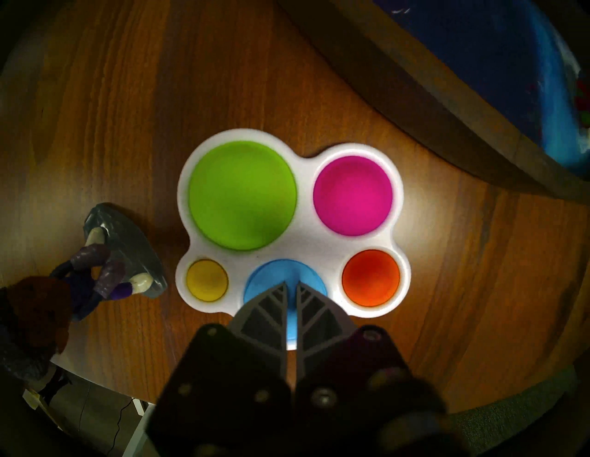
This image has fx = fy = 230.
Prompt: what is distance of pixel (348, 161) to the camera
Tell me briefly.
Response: Somewhere near 0.117 m.

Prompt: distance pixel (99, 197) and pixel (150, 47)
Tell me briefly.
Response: Looks like 0.101 m.

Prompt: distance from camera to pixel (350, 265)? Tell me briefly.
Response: Roughly 0.126 m.

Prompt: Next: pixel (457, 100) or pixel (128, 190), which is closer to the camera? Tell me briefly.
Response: That's pixel (457, 100).

